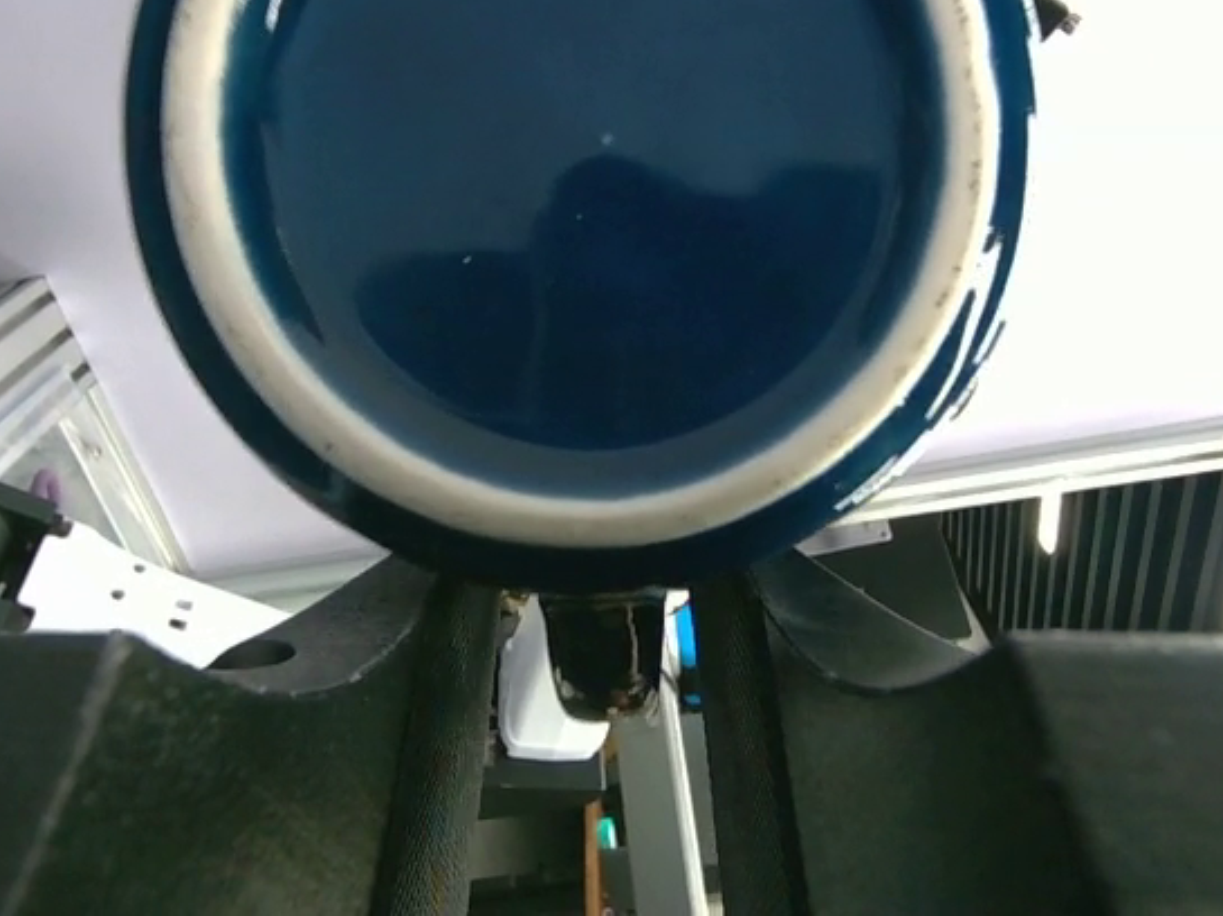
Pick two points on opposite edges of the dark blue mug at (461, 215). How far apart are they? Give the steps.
Real size ≈ 7.9 cm
Edge pixels: (135, 215), (1019, 215)
Size in the image = 1019 - 135 = 884 px
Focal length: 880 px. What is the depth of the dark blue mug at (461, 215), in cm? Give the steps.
Distance from the camera = focal length · real size / size in the image = 880 · 7.9 / 884 = 7.9 cm
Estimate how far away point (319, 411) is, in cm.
7.9
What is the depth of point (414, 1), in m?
0.081
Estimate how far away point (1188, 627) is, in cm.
283.3
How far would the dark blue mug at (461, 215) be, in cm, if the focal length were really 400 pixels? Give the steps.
Distance from the camera = focal length · real size / size in the image = 400 · 7.9 / 884 = 3.6 cm
